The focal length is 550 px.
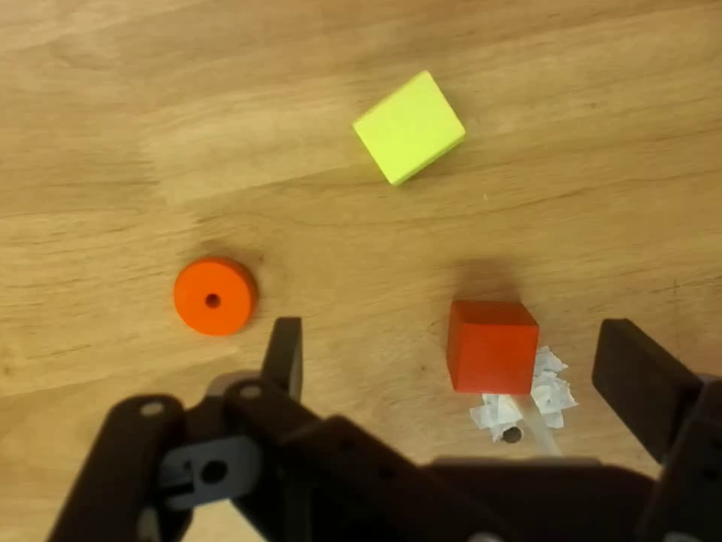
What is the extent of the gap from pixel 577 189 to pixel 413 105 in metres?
0.086

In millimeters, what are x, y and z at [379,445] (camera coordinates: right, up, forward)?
(3, -29, 91)

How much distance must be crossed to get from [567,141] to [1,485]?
32.9 cm

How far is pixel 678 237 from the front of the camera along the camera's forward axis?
244mm

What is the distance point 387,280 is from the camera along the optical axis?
0.252 metres

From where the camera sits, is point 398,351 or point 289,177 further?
point 398,351

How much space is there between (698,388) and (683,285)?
0.473 feet

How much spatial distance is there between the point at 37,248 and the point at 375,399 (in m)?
0.174

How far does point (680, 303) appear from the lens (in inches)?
9.95

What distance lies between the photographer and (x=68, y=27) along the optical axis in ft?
0.740

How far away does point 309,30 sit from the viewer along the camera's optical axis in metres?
0.224

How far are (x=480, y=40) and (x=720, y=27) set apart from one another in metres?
0.093

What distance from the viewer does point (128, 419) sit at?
0.102 meters

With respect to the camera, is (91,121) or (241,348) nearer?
(91,121)

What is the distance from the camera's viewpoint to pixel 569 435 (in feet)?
0.892

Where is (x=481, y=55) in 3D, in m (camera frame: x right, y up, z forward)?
(0.049, 0.087, 0.225)

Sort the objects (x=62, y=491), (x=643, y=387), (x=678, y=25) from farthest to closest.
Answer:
(x=62, y=491)
(x=678, y=25)
(x=643, y=387)

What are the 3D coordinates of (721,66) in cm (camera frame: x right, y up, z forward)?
(14.4, 8.1, 22.5)

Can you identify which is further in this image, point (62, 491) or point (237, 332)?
point (62, 491)

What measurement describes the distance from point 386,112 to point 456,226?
0.065 metres

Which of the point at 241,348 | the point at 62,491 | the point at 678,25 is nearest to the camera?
the point at 678,25

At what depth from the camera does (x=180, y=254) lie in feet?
0.822

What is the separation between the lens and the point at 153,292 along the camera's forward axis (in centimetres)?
25.6
